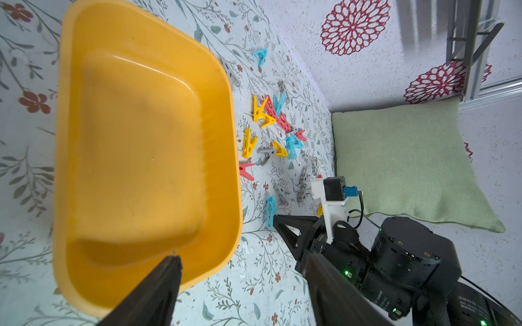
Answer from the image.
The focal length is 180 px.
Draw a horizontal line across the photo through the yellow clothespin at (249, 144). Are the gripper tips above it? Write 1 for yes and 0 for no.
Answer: 0
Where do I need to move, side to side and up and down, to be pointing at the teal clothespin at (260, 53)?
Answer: Right by 2.9 cm, then up by 10.8 cm
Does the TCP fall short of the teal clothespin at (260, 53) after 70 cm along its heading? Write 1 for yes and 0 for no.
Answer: 0
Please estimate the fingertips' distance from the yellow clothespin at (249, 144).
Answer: 25.7 cm
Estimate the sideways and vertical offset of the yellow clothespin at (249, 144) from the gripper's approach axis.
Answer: Right by 0.2 cm, then down by 3.8 cm
